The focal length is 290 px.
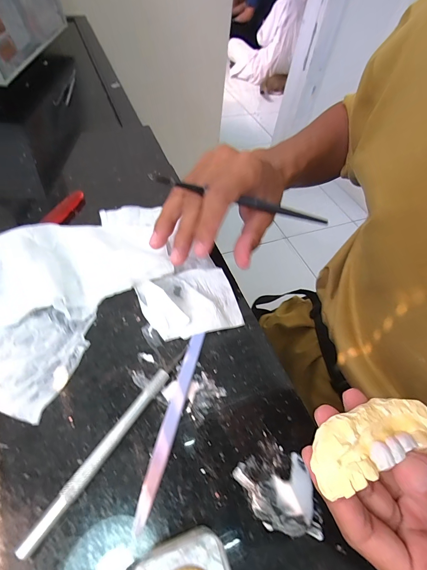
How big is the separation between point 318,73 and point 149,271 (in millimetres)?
1432

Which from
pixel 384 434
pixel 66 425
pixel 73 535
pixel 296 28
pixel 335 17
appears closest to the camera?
pixel 384 434

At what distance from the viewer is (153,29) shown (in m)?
1.18

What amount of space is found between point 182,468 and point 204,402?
4.2 centimetres

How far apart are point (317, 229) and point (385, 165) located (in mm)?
1295

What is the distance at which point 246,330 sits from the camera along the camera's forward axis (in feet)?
0.79

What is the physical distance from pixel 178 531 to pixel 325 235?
1.53 meters

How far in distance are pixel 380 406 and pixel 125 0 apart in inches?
56.34

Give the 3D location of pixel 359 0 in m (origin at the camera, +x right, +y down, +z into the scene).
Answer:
(0.553, -1.077, 1.130)

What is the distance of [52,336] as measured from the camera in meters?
0.22

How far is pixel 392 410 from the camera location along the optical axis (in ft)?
0.47

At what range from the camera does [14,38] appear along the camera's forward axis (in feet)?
1.55

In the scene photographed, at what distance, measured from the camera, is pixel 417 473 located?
0.13 m

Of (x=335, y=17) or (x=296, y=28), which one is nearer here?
(x=335, y=17)

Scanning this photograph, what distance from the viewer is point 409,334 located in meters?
0.24

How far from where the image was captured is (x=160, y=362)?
0.720ft

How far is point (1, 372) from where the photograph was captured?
0.670 ft

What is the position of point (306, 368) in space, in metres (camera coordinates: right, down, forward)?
(0.119, 0.108, 0.378)

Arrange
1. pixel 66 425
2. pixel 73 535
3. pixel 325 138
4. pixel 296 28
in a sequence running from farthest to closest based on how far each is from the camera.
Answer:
1. pixel 296 28
2. pixel 325 138
3. pixel 66 425
4. pixel 73 535

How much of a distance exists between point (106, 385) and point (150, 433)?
0.04 m

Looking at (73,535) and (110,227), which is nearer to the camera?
(73,535)

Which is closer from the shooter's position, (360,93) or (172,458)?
(172,458)

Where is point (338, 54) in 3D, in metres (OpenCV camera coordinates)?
(0.523, -0.963, 1.245)
